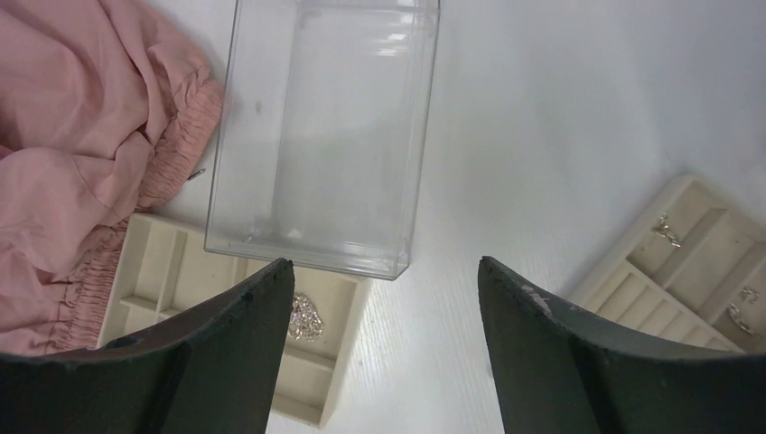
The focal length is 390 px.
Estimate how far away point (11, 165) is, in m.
0.296
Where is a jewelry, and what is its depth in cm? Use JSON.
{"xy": [307, 327], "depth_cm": 35.4}
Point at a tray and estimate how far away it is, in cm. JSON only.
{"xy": [171, 276], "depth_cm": 36.8}
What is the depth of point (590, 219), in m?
0.327
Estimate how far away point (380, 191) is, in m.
0.352
